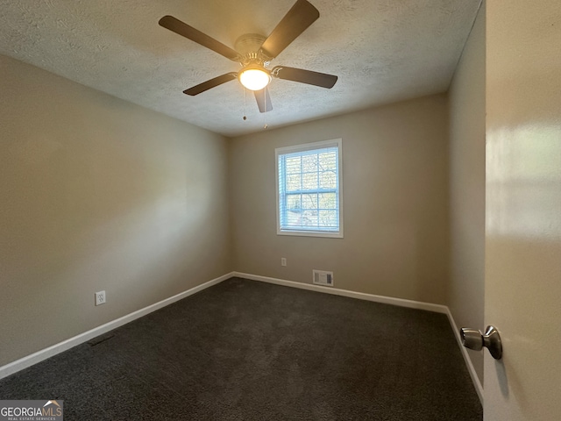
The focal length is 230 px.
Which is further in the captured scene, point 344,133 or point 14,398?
point 344,133

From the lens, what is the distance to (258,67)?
1.54 meters

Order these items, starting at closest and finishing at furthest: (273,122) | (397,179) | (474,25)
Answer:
1. (474,25)
2. (397,179)
3. (273,122)

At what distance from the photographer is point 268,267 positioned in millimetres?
3691

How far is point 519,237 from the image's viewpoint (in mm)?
471

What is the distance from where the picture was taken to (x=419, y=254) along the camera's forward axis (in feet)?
8.77

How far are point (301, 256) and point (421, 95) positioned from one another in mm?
2442

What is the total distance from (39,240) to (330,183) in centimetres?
305

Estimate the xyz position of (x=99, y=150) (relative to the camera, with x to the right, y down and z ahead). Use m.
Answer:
(-1.80, -0.60, 2.32)

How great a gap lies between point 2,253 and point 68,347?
38.4 inches

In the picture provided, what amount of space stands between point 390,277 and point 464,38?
7.73ft

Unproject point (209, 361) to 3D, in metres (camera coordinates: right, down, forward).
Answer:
(-0.56, 1.21, 1.86)

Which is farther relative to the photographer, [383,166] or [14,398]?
[383,166]

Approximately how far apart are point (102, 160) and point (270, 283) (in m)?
2.65

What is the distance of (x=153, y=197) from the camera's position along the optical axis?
2.83 m

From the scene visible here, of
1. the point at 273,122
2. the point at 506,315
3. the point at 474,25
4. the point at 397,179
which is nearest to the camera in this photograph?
the point at 506,315

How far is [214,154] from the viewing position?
3.68 meters

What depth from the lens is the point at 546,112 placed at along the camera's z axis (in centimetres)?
38

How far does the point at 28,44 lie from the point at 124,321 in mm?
2507

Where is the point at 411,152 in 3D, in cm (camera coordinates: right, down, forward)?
(150, -67, 266)

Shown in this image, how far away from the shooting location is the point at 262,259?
375 cm

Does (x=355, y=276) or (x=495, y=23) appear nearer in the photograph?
(x=495, y=23)

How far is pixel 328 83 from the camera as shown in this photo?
172 centimetres
